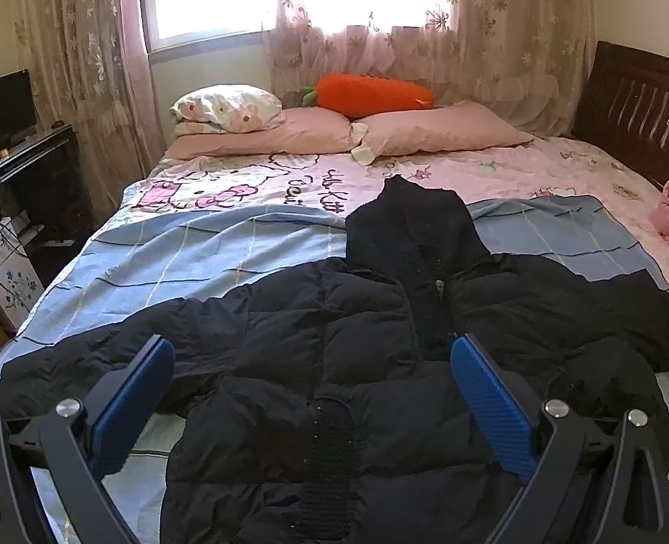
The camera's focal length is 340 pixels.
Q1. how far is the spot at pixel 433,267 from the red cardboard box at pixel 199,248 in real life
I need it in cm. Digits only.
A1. Can't see any red cardboard box.

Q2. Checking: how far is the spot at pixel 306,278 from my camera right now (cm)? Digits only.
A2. 50.0

